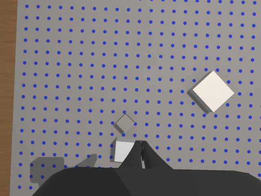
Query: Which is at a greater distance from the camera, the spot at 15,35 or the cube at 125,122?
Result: The spot at 15,35.
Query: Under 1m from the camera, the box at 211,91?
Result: Yes.
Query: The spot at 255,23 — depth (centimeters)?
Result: It's roughly 43.9cm from the lens.
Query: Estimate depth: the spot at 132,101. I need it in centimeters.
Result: Approximately 44.2cm.
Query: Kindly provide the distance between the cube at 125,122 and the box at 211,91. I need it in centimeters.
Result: Roughly 22.9cm.
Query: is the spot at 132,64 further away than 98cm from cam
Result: No.
